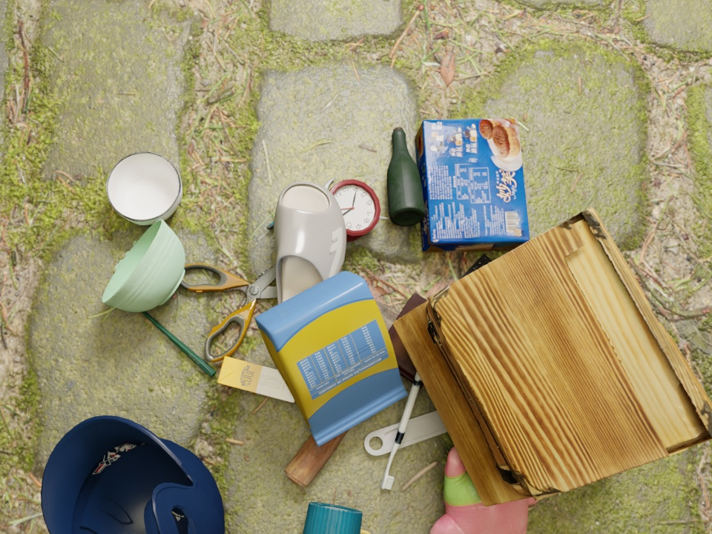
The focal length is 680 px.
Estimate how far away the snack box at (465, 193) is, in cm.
108.3
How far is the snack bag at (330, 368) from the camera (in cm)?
95.8
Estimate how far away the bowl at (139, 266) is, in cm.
102.0
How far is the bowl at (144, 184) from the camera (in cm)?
107.8
